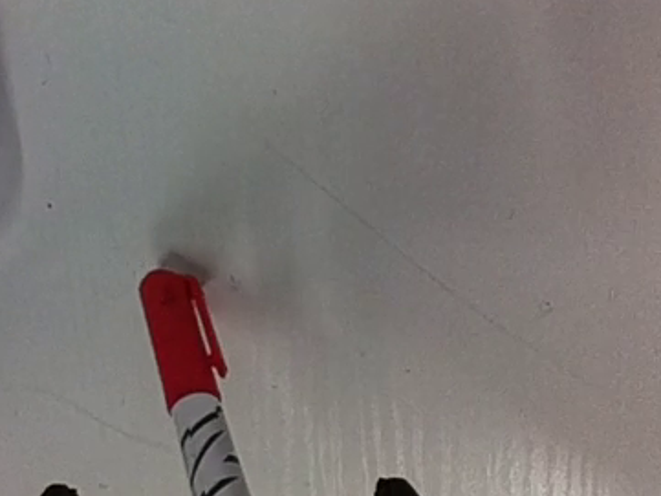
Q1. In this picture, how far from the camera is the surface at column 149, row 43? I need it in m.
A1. approx. 0.149 m

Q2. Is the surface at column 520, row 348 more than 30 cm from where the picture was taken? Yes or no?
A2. no

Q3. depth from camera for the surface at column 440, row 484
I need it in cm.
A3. approx. 13.6 cm

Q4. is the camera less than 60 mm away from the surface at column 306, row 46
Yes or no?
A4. no

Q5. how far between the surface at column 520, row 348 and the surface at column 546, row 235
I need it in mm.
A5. approx. 23 mm

